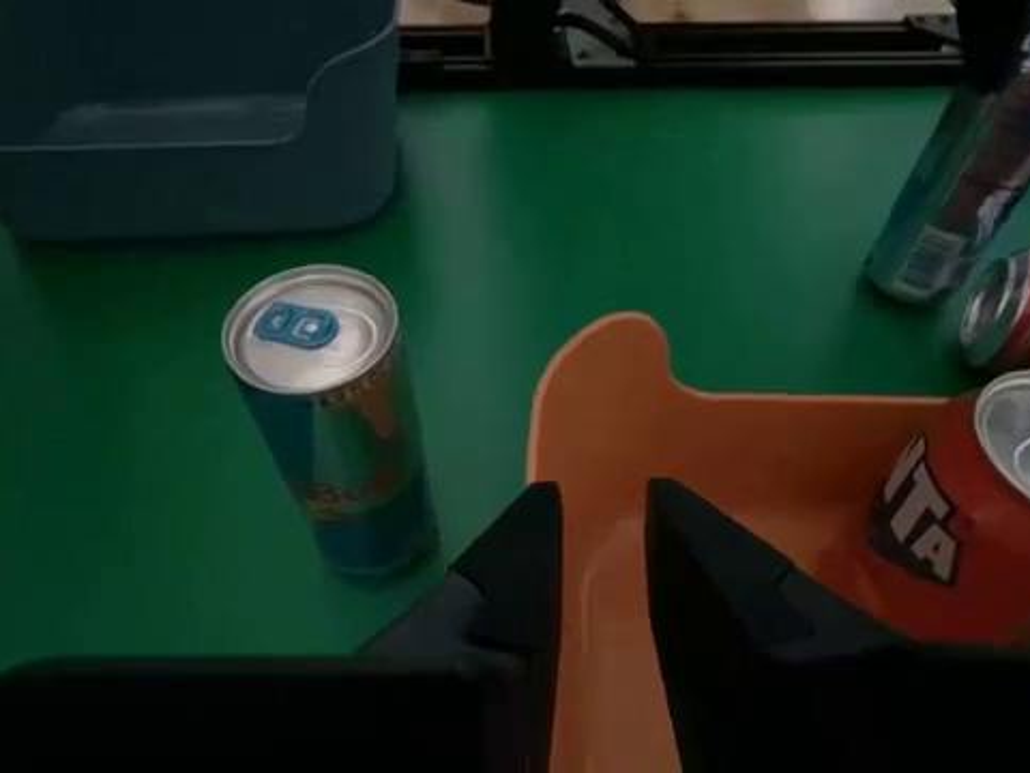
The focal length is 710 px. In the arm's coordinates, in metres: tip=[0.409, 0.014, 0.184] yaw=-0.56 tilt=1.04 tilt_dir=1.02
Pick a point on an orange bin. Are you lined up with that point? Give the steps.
Orange bin: pixel (782, 454)
Where the gripper would land, going straight down: (556, 771)
Gap right in the image ≈ 0.093 m
Gap up in the image ≈ 0.107 m
Image right, in the arm's axes = (cos(yaw), sin(yaw)) = (cos(-0.56), sin(-0.56)) = (0.847, -0.531)
Image up, in the arm's axes = (-sin(yaw), cos(yaw)) = (0.531, 0.847)
Move = gap right × image right + gap up × image up = 0.093 × (0.847, -0.531) + 0.107 × (0.531, 0.847) = (0.136, 0.041) m
Goal = tip + move = (0.409, 0.014) + (0.136, 0.041) = (0.545, 0.055) m
Length of the move = √(0.136² + 0.041²) = 0.142 m
Lined up (within 0.02 m)? 0.142 ≥ 0.02, so no
